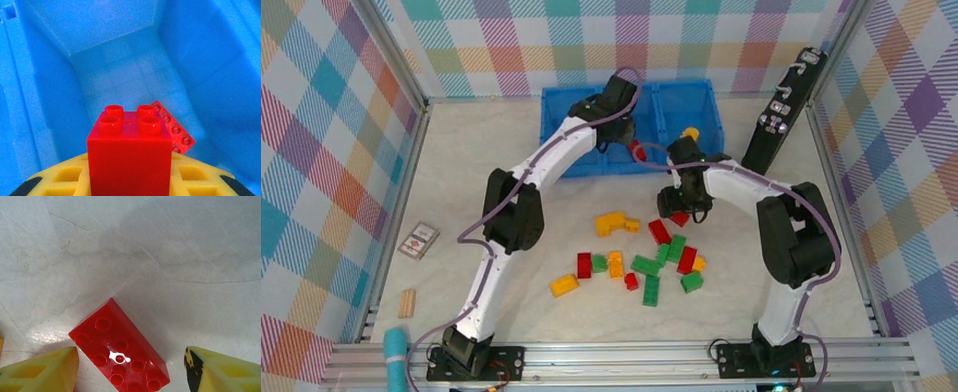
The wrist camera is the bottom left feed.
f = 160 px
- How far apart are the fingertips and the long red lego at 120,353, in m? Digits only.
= 0.007
